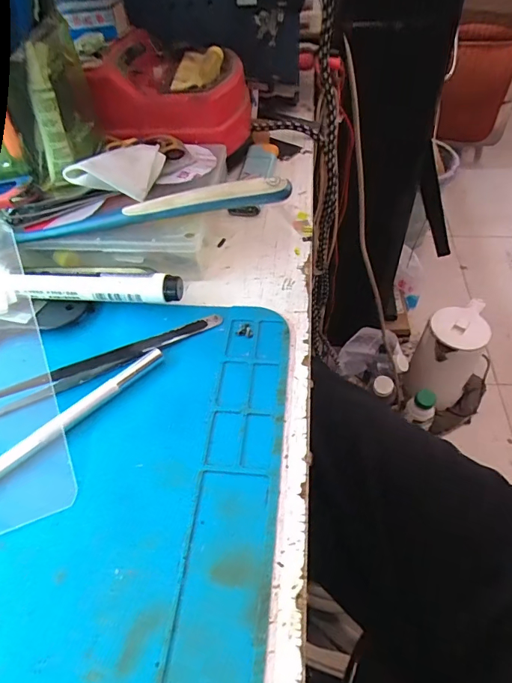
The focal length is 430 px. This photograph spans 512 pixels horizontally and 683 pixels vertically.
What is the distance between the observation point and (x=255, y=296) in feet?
0.792

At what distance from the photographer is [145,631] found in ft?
0.474

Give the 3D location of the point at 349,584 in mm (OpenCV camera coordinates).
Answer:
(86, 223, 394)

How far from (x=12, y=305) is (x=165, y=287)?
0.084 m

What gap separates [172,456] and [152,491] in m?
0.016

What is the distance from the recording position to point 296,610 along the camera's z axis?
14.6cm

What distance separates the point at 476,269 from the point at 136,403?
152.2 centimetres

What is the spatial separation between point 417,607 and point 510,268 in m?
1.379

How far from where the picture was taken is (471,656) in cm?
35.3

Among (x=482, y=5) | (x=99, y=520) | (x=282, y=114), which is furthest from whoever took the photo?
(x=482, y=5)

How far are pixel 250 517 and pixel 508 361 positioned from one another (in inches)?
47.93

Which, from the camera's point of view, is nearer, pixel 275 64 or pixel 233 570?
pixel 233 570

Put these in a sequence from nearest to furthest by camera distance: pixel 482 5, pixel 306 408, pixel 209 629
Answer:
pixel 209 629 < pixel 306 408 < pixel 482 5

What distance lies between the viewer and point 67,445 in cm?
18.4

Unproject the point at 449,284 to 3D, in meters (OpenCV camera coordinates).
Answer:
(0.635, -0.188, 1.406)

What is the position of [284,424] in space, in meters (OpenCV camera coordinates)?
(0.013, 0.037, 0.190)

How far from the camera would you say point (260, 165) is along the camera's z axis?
31.2cm

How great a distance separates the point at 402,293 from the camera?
129.2 cm

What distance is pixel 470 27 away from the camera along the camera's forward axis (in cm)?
151.7

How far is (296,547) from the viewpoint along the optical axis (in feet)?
0.520

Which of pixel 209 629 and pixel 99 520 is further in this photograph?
pixel 99 520

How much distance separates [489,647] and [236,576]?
1.073 ft

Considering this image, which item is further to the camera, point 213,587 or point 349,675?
point 349,675
